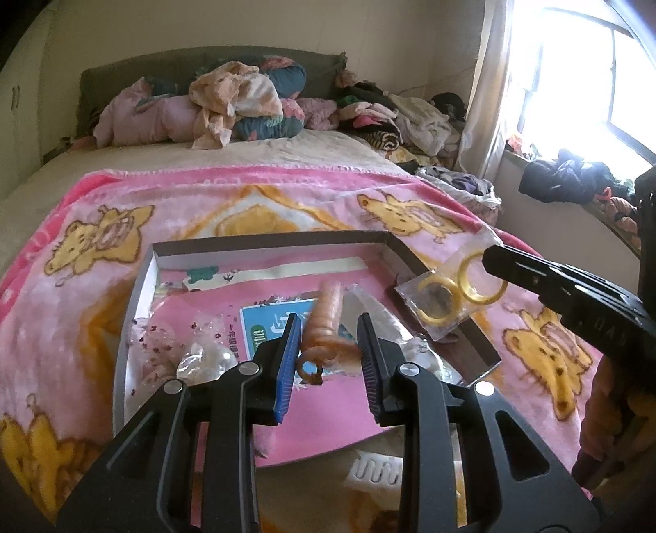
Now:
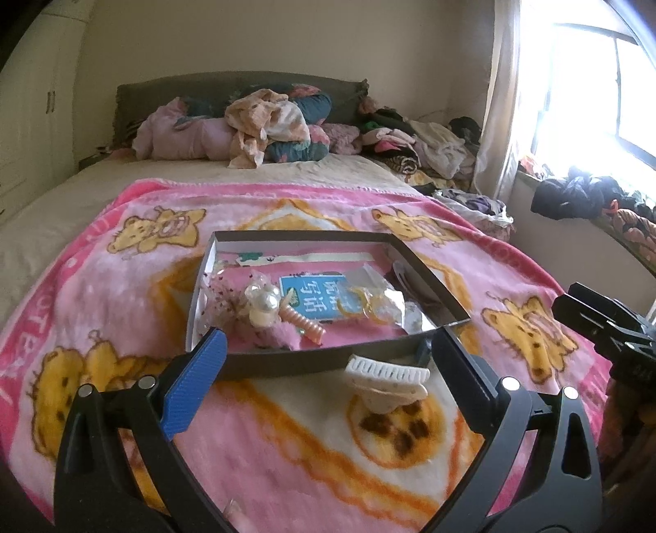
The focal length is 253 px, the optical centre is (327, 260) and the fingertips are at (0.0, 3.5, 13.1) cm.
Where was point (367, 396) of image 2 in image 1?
[377, 493]
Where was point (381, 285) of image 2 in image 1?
[380, 310]
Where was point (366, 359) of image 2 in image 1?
[376, 456]
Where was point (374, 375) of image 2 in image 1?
[389, 483]
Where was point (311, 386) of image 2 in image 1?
[299, 487]
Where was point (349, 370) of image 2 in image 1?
[353, 479]
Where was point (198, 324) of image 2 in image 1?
[129, 405]
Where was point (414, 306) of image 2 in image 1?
[424, 344]
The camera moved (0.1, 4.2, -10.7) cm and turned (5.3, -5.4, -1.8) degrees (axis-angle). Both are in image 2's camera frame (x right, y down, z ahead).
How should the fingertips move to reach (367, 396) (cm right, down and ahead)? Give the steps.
In image 1: (377, 493)
Lens distortion: too large to triangulate
Depth: about 19.7 cm
Right of the camera: about 3.6 cm
Down from the camera: about 11.9 cm
From the fingertips = (right, down, depth) - fingertips = (3.6, 11.9, 19.7) - (0.0, 3.5, 13.1) = (3.6, 8.4, 6.6) cm
Between the fingers? no
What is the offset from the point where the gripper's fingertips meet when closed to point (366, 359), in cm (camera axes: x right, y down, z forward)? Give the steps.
In image 1: (376, 456)
Lens distortion: too large to triangulate
Depth: about 20.8 cm
Right of the camera: about 3.4 cm
Down from the camera: about 8.7 cm
From the fingertips = (right, down, depth) - fingertips = (3.4, 8.7, 20.8) - (0.0, 3.5, 13.1) = (3.4, 5.2, 7.7) cm
Between the fingers? no
